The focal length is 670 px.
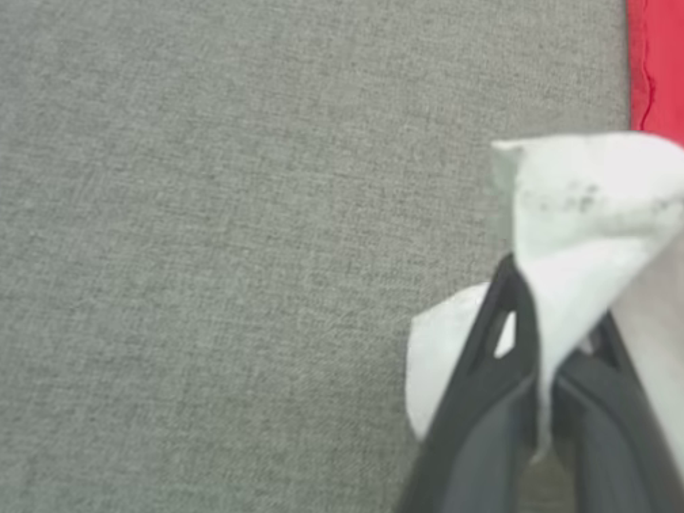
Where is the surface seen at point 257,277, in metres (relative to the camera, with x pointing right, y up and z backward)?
(-0.021, -0.005, -0.185)

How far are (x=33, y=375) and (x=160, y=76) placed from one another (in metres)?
0.096

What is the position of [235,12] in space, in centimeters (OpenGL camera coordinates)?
(-3.5, 8.3, -23.8)

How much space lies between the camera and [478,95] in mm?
218

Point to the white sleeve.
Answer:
[630,223]

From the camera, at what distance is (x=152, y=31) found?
0.233 meters

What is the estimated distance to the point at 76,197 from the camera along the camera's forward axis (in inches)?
7.80

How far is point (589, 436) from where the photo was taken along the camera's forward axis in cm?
6.8

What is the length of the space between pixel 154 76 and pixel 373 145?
0.231 ft

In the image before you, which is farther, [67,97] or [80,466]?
[67,97]

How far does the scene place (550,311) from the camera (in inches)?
3.01

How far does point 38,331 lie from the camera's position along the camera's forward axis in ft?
0.589

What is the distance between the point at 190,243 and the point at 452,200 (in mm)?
72

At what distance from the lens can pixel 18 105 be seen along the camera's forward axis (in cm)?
21.6

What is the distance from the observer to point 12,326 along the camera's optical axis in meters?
0.180

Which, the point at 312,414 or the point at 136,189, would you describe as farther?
the point at 136,189

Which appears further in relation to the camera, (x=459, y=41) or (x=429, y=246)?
(x=459, y=41)

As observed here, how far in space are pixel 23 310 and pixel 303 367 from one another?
68 mm
